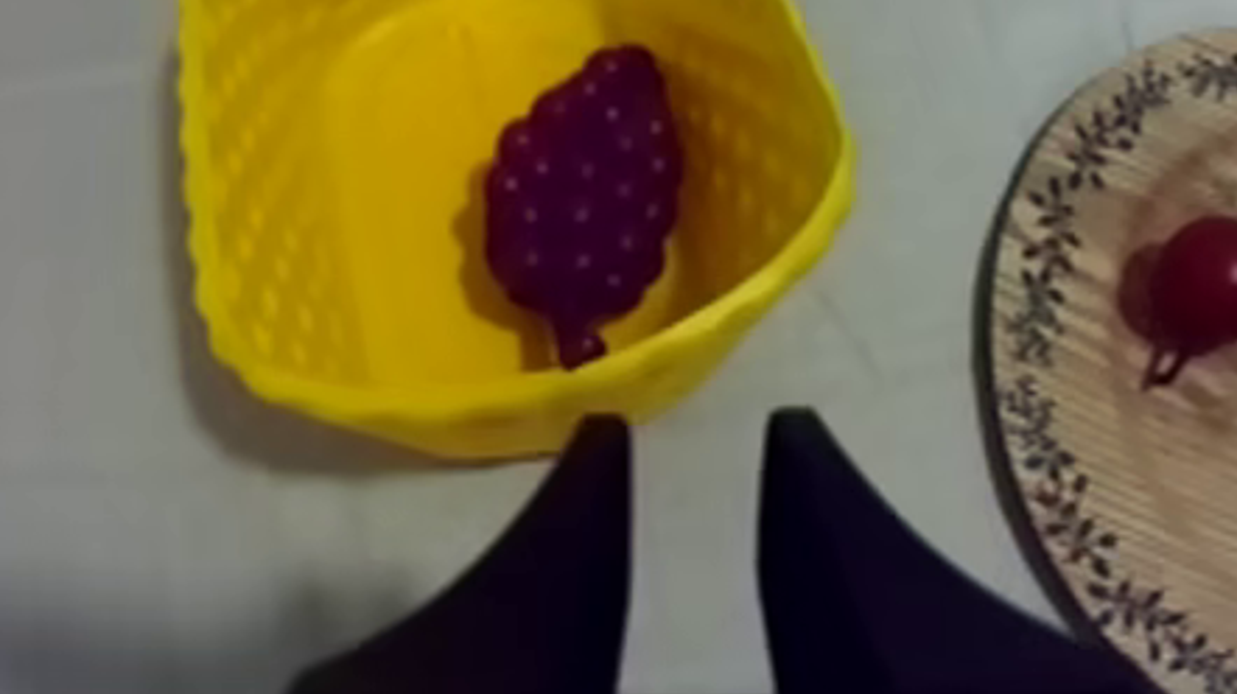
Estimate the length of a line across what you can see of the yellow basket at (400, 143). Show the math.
Real size ≈ 19.1 cm
Endpoints: (190, 218), (789, 6)
Size in pixels = sqrt((789 - 190)^2 + (218 - 6)^2) = 635 px
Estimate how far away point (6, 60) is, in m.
0.45
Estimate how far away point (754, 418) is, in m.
0.39
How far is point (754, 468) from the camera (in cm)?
37.6
